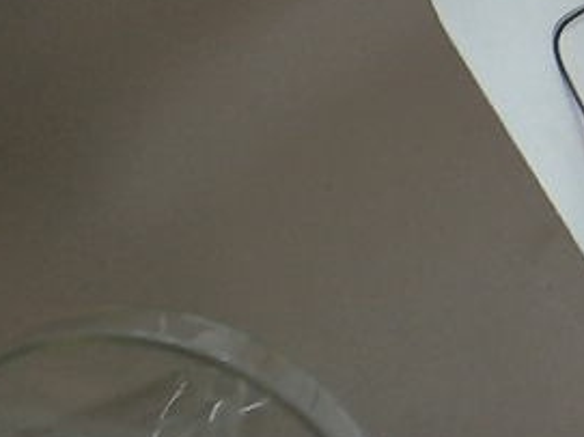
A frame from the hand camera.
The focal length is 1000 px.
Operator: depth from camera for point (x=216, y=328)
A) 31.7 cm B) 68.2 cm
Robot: A) 31.7 cm
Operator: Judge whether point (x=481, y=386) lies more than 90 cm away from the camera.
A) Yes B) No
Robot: B) No
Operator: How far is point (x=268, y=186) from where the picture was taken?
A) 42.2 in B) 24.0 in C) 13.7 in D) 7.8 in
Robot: C) 13.7 in
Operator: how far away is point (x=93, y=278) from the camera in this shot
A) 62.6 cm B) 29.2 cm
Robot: B) 29.2 cm
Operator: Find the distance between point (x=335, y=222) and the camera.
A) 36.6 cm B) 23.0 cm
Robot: A) 36.6 cm
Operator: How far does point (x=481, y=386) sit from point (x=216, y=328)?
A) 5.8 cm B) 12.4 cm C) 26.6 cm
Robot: B) 12.4 cm
